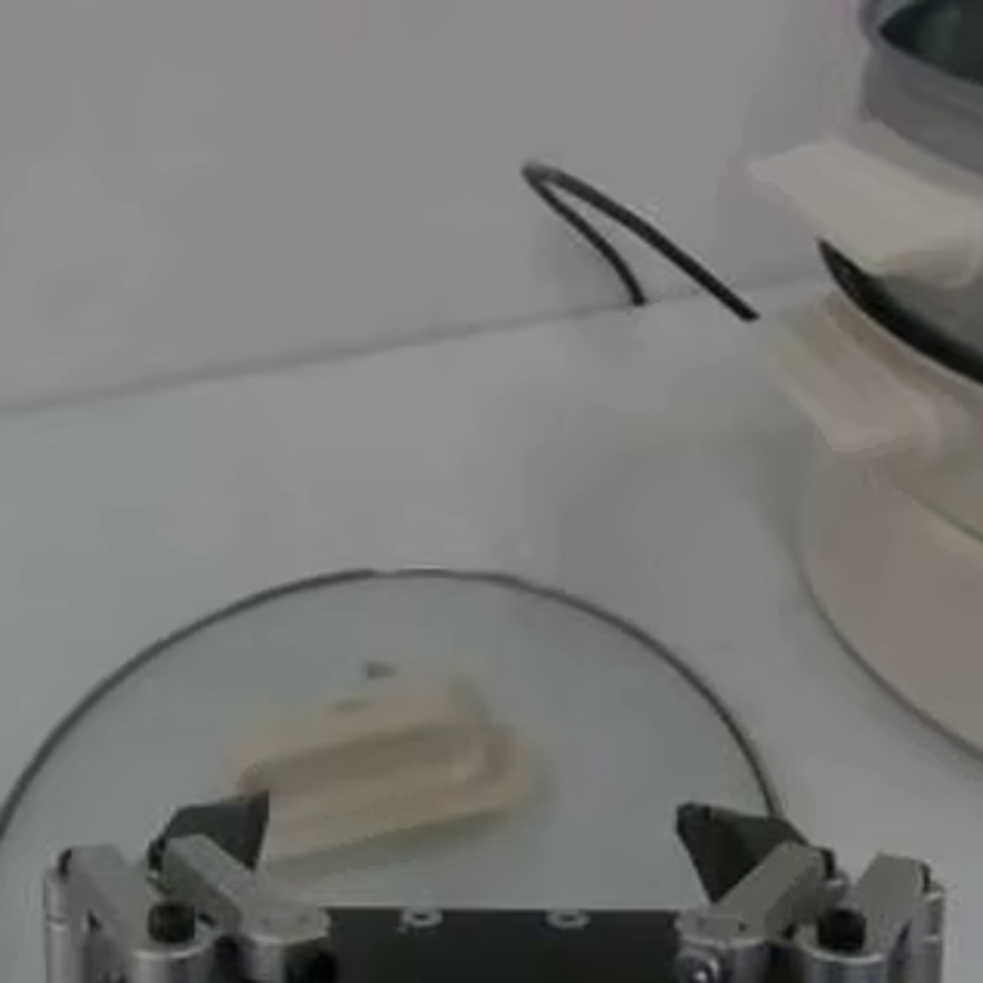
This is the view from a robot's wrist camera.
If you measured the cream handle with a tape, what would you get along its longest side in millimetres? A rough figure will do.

92

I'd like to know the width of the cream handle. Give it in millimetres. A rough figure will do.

50

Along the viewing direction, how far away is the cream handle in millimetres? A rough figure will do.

324

